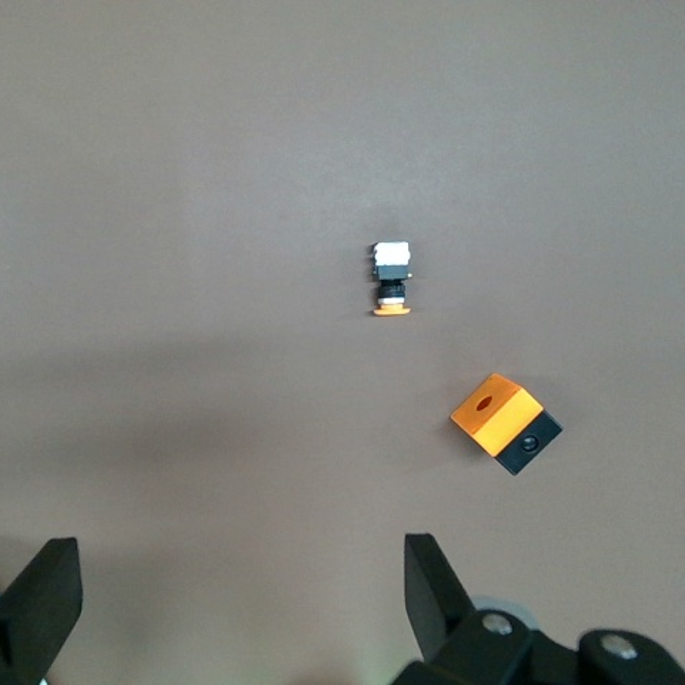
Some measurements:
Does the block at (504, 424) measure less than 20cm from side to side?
Yes

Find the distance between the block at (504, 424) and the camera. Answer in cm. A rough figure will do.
56

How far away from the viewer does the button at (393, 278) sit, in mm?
580

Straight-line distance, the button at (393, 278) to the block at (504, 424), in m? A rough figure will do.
0.19

